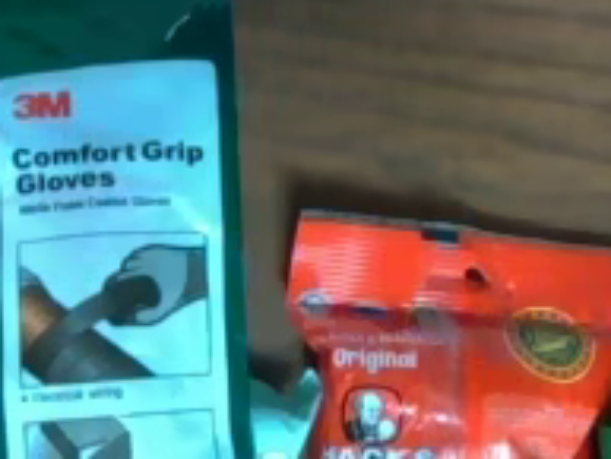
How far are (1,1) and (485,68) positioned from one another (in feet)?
0.503

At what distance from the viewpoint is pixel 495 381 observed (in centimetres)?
29.2

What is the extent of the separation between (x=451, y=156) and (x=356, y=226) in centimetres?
5.0

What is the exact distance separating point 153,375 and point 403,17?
147 mm

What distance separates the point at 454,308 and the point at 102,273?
4.03 inches

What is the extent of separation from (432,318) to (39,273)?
0.365 feet

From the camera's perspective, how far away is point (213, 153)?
0.283 metres

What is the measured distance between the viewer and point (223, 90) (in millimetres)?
287

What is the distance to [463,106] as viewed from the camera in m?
0.339

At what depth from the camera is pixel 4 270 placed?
0.900 feet

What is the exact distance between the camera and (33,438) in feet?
0.874

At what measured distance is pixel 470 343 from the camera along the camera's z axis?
0.297 metres

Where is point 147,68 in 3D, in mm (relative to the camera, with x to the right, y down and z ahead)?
(-43, -44, 287)

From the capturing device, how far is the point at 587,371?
30.2cm

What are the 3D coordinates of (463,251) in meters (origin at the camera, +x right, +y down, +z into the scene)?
(0.048, 0.007, 0.311)

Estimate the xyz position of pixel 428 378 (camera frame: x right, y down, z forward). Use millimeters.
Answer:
(35, 42, 289)

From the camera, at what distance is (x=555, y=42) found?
0.348 m

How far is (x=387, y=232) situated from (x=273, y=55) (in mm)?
70
